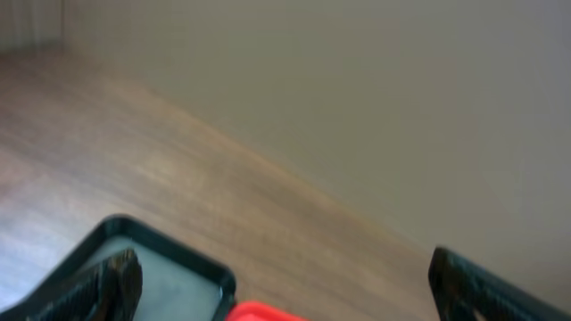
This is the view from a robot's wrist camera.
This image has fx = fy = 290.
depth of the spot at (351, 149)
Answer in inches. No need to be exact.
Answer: Estimated at 23 inches.
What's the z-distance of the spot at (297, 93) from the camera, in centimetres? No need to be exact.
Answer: It's roughly 53 centimetres from the lens.
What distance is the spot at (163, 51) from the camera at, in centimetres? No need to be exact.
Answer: I'd estimate 54 centimetres.
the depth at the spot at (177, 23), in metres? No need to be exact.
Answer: About 0.50 metres.
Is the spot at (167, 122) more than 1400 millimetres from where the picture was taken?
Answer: no
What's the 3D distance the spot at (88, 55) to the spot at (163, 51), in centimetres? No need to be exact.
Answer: They're about 18 centimetres apart.
